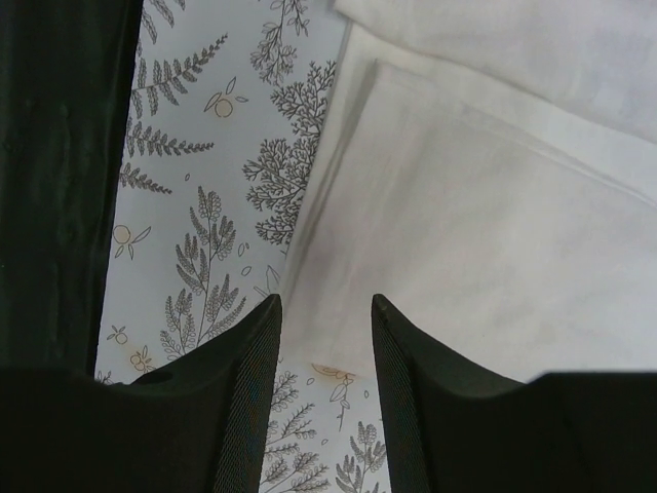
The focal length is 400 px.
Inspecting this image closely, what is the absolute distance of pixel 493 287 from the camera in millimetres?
193

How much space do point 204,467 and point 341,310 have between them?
132 mm

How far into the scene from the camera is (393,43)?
0.164 meters

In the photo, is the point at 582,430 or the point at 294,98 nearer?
the point at 582,430

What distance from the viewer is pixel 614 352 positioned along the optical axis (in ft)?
0.671

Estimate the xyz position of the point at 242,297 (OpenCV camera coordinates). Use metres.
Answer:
(-0.041, 0.022, 0.191)

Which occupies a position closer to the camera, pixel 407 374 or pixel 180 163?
pixel 407 374

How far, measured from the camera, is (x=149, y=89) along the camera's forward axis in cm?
16.6

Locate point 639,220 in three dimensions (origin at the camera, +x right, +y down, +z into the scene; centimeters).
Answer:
(14.5, -1.4, 18.6)

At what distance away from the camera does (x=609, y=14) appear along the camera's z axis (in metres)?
0.163

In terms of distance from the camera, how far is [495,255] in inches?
7.44

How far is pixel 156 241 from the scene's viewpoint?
0.183 meters

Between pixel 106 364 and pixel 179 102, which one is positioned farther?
pixel 106 364

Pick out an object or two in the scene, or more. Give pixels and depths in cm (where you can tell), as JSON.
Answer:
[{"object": "white t-shirt", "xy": [493, 226], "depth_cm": 18.5}, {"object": "dark band", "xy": [62, 154]}]

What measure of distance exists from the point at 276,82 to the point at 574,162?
0.444 ft

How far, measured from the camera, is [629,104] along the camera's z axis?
0.567 ft

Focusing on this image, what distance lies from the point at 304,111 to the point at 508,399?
5.95 inches

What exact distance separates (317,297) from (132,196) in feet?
0.310
